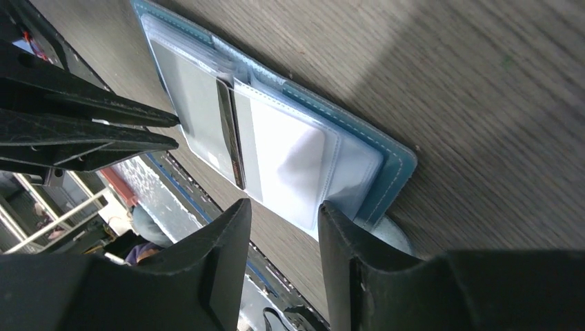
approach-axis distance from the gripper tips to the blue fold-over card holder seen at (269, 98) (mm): 15
